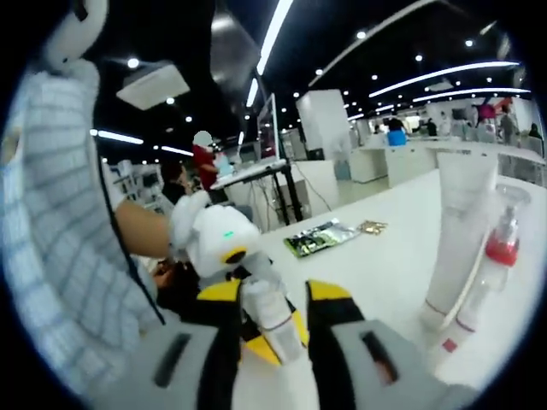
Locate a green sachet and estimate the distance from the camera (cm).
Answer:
(320, 236), 42.1 cm

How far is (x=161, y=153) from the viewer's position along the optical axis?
167.06 inches

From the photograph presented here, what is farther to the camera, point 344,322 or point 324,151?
point 324,151

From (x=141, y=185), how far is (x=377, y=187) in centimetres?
525.2

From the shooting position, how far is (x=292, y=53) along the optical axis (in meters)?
2.52

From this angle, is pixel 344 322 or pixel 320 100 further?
pixel 320 100

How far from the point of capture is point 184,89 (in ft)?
7.60

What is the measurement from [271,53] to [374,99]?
3967 mm

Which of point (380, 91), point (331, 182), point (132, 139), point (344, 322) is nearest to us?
point (344, 322)

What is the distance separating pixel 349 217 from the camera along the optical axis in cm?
47.8

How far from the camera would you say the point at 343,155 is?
3.88 m

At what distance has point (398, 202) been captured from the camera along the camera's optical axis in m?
0.46

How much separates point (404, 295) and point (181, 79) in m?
3.21

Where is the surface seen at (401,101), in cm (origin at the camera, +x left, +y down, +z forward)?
(-398.1, -321.4, 391.6)

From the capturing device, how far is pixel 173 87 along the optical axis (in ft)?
6.98

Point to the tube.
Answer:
[453,239]

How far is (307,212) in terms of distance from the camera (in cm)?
216.3

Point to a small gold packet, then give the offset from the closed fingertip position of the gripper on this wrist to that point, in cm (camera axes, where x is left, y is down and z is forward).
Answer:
[372,226], offset (-22.4, 0.2, 25.9)

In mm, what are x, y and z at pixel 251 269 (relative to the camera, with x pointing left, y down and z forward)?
(26, 75, 191)

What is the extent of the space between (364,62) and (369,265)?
464.9cm
